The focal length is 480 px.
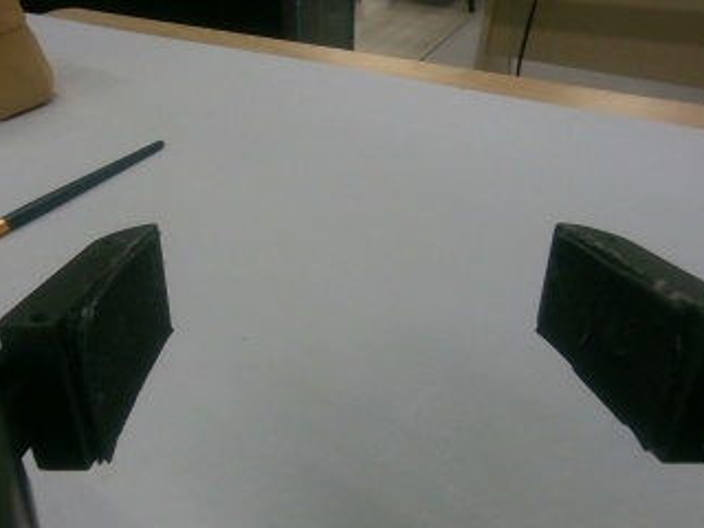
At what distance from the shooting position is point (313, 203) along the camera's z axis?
26.7 cm

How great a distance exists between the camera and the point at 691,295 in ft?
0.232

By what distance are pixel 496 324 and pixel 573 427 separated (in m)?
0.049

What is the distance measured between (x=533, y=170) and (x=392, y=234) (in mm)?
108

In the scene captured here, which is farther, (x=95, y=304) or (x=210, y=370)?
(x=210, y=370)

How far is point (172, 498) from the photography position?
14.7 centimetres

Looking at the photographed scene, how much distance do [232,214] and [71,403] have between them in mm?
200

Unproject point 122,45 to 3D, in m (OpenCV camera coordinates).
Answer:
(-0.234, -0.223, 0.470)

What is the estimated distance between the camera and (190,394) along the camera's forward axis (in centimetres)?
17.5

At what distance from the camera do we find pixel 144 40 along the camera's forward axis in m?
0.478

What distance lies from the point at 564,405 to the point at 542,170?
16.5cm

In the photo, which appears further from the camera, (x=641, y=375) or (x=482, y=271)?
(x=482, y=271)

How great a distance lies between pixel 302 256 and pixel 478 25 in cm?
311.7

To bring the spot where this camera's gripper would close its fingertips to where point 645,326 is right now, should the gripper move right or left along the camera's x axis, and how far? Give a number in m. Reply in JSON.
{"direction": "right", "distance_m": 0.043}

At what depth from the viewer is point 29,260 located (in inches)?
8.93

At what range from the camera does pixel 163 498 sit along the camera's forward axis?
0.481ft

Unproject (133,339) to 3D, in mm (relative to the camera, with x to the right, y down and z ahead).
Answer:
(-40, 14, 85)

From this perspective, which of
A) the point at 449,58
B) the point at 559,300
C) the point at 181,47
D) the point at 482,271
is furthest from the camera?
the point at 449,58

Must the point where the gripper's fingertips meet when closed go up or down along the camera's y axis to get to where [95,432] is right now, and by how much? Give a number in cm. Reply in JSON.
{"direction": "down", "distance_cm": 2.0}

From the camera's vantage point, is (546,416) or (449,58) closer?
(546,416)

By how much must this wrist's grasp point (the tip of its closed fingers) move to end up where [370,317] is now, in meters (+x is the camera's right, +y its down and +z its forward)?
(0.006, 0.017, 0.092)

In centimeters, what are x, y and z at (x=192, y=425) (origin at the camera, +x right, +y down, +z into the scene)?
(-5.6, 5.7, 16.5)

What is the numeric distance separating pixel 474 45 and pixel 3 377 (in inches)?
114.64

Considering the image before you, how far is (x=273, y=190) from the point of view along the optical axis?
0.908 ft

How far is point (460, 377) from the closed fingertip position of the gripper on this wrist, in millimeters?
88

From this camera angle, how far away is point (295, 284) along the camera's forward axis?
220 millimetres

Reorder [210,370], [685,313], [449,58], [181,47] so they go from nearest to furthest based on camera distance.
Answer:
[685,313], [210,370], [181,47], [449,58]
